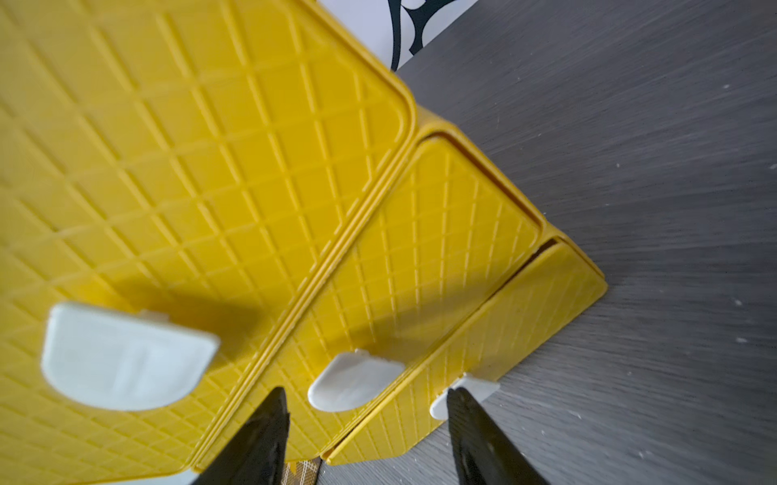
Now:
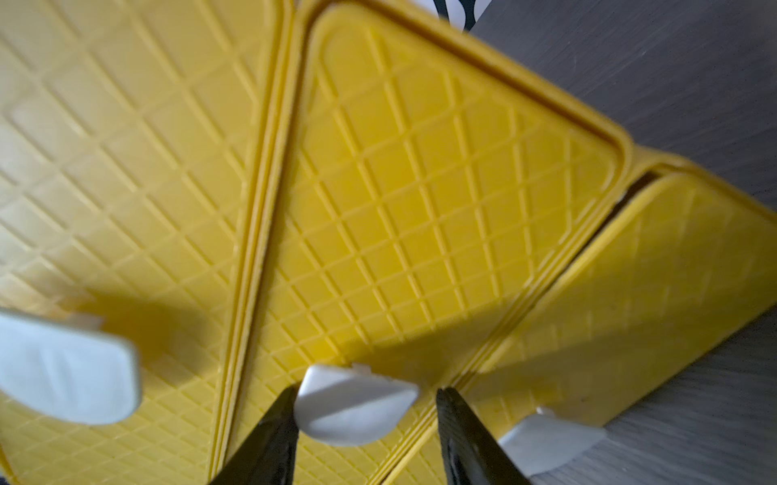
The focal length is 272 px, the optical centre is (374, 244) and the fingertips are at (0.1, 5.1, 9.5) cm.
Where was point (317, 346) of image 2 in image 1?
[336, 337]
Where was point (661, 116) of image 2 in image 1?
[544, 182]
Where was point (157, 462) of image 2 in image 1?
[147, 445]
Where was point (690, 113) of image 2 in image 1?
[559, 186]
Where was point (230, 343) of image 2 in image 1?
[274, 334]
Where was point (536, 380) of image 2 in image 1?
[467, 354]
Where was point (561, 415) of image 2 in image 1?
[476, 376]
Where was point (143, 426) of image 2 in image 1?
[153, 413]
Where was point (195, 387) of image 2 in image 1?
[224, 372]
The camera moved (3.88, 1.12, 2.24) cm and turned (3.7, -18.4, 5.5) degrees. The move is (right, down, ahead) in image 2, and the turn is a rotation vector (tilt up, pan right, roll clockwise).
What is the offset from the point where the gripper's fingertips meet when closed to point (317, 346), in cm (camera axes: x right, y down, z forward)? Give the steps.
Same point in image 1: (336, 337)
Lens distortion: small
With the camera's turn undone = (336, 337) rotated by (-3.7, 18.4, -5.5) degrees = (435, 358)
Shift in x = 435 - 317 = 118 px
Pixels from centre = 435 - 374 = 61 px
Depth = (focal length * move right - pixels from centre * move ahead) / shift = (272 * 3.88 - 61 * 2.24) / 118 = (1055.36 - 136.64) / 118 = 918.72 / 118 = 7.8 cm
Right of the camera ≈ -1.6 cm
Down from the camera ≈ 2.7 cm
Offset = (right, down, depth) - fingertips = (-1.6, 2.7, 7.8) - (0.1, 5.1, 9.5) = (-1.7, -2.4, -1.7) cm
Would the fingertips close on that exact spot? no
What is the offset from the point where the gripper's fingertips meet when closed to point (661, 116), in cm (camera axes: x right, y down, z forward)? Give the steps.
Same point in image 1: (544, 182)
Lens distortion: small
With the camera's turn undone = (544, 182) rotated by (-3.7, 18.4, -5.5) degrees = (688, 158)
Shift in y = 158 - 116 = 42 px
Pixels from centre = 158 - 244 = -86 px
Depth = (focal length * move down - pixels from centre * move ahead) / shift = (272 * 1.12 - (-86) * 2.24) / 42 = (304.64 - (-192.64)) / 42 = 497.28 / 42 = 11.8 cm
Right of the camera ≈ 12.5 cm
Down from the camera ≈ -5.2 cm
Offset = (right, down, depth) - fingertips = (12.5, -5.2, 11.8) - (0.1, 5.1, 9.5) = (12.4, -10.3, 2.3) cm
Would the fingertips close on that exact spot? no
